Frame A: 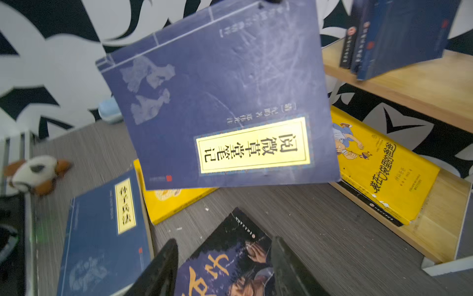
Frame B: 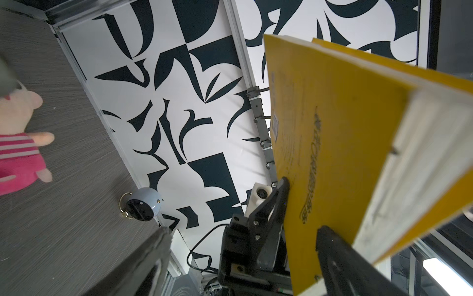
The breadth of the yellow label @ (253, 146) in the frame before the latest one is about 3.2 cm.
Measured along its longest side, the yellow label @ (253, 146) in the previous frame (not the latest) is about 9.4 cm.
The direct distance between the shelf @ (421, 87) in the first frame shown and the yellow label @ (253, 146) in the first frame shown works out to 22.7 cm.
